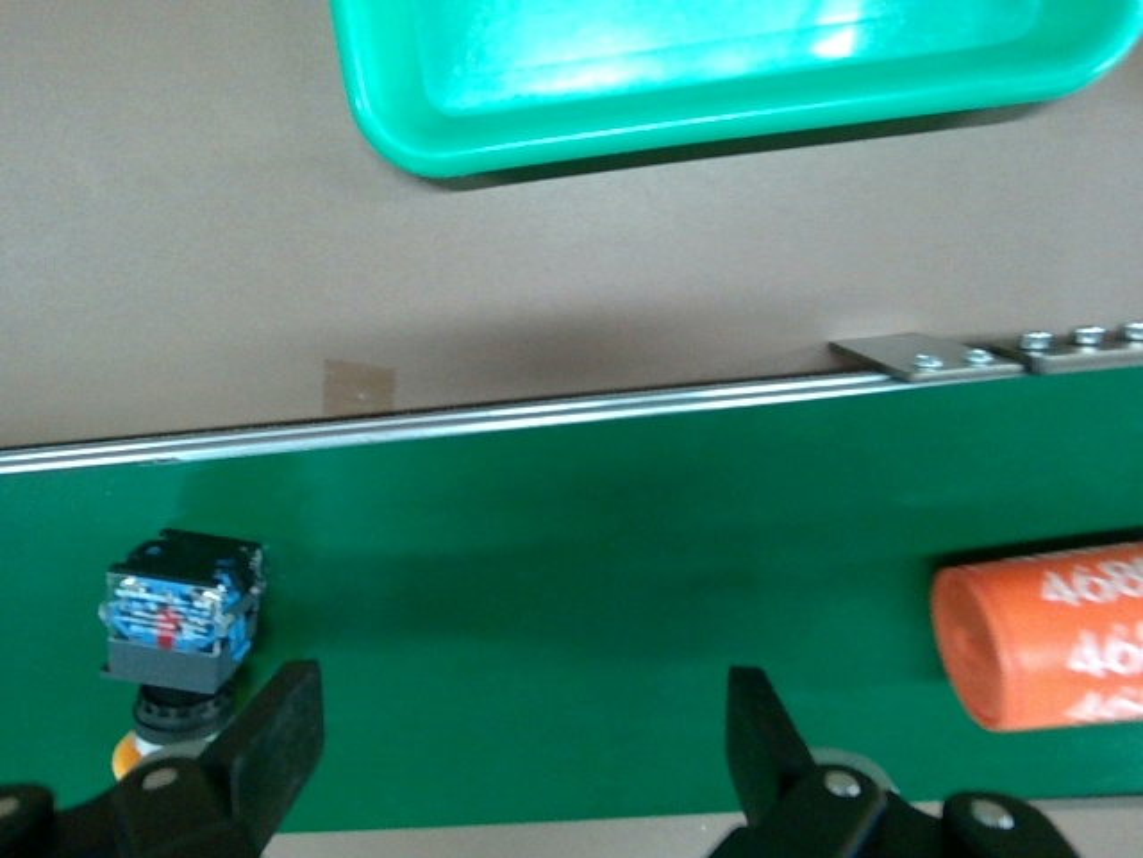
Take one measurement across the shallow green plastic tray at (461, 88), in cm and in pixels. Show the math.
Physical size ≈ 23.3 cm
Opposite edges: (347, 88), (1077, 88)
Size in pixels = 1077 − 347 = 730 px
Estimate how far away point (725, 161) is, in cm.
24.9
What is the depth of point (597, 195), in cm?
25.5
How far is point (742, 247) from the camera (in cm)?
25.7
